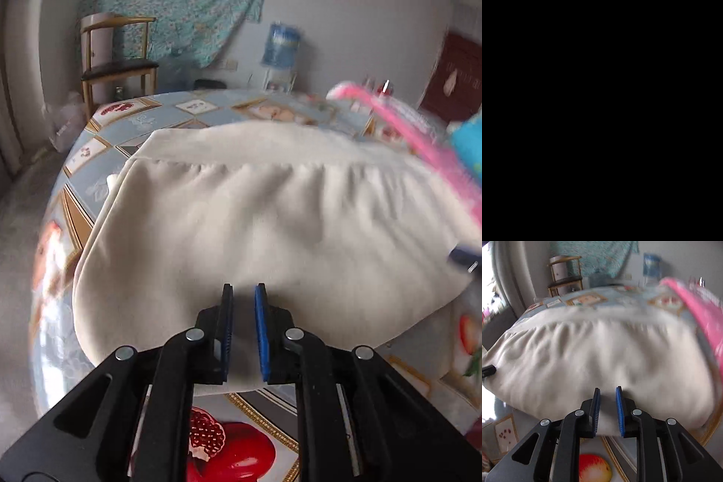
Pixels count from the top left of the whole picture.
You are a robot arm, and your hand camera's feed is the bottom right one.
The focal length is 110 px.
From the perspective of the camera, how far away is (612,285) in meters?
1.389

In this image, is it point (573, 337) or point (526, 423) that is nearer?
point (526, 423)

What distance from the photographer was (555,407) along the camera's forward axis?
0.383 feet

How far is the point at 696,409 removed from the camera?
0.317 feet

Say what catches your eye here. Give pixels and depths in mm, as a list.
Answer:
- garment [600,356]: 159 mm

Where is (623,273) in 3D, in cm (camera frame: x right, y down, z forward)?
(30.9, -138.0, 138.7)

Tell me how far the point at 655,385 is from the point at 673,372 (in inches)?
1.56

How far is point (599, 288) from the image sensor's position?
45.3cm

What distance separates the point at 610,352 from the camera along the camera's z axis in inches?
6.30

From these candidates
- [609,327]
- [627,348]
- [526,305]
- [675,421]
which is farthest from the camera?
[526,305]

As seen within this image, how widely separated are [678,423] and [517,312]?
1.711 meters

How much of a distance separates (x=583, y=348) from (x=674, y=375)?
0.140 meters

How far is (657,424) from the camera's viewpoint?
0.207 feet

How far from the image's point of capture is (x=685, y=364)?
13.9 centimetres

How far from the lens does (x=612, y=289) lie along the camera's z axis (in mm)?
426

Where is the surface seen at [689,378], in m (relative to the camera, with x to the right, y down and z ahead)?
(0.120, 0.023, 0.124)

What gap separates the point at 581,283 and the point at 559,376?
128.8 cm

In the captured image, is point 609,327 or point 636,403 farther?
point 609,327
